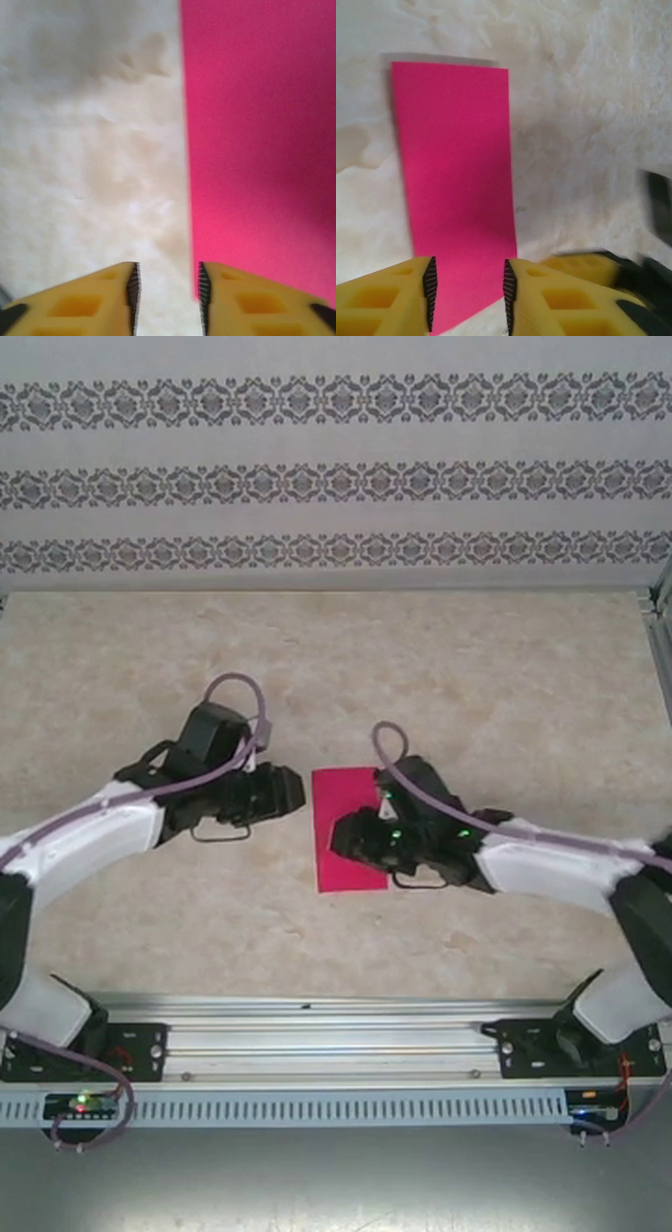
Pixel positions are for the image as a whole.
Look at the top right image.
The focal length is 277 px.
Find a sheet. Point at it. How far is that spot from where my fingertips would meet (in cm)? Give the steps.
Where the fingertips would meet: at (470, 270), depth ≈ 9.4 cm
Sheet: at (456, 175), depth ≈ 20.8 cm
Ahead = object depth − fingertip depth = 20.8 − 9.4 = 11.4 cm
Right of the fingertips ≈ -1.0 cm
Down from the fingertips ≈ -3.0 cm
Straight-line distance = √(ahead² + right² + down²) = √(11.4² + (-1.0)² + (-3.0)²) = 11.8 cm
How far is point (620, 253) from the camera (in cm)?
38.8
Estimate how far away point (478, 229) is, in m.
0.224
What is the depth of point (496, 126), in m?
0.232
